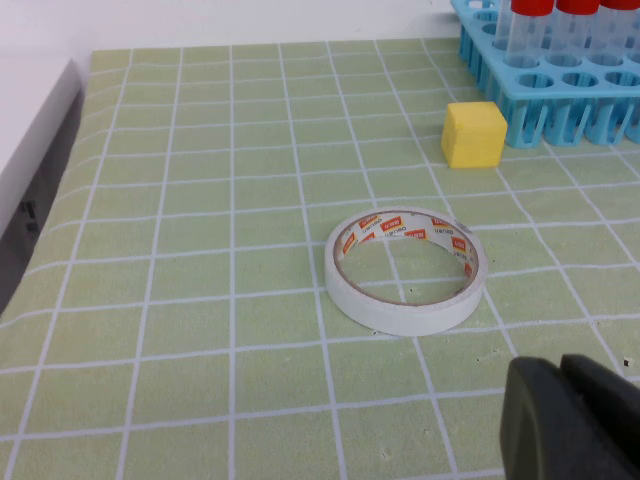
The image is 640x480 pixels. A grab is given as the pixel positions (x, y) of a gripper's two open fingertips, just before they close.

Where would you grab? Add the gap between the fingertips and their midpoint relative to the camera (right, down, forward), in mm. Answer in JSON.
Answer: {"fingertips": [[445, 276], [504, 283]], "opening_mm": 32, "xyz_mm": [86, 19, 344]}

